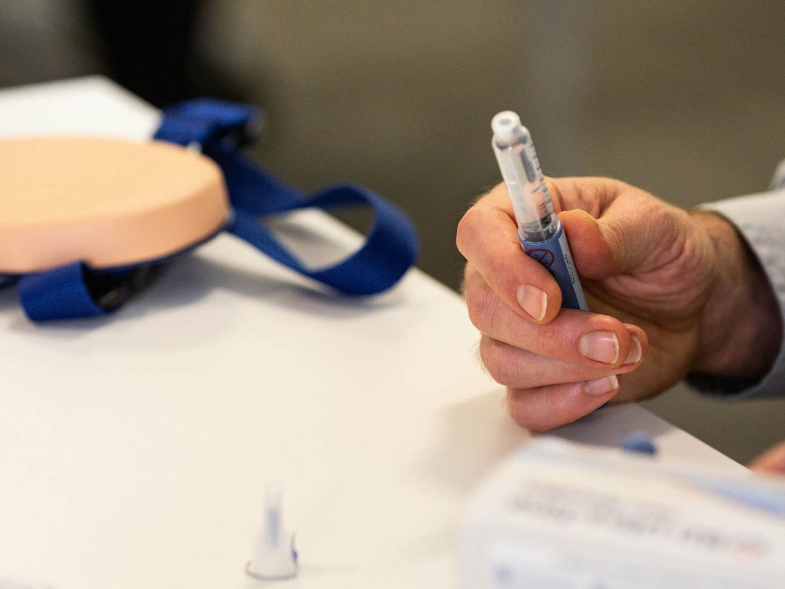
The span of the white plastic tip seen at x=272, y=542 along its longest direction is 38 millimeters.
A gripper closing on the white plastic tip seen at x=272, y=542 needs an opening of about 16 millimeters.
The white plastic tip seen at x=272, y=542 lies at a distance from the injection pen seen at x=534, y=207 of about 172 millimeters.
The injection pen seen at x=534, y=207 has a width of 15 millimeters.
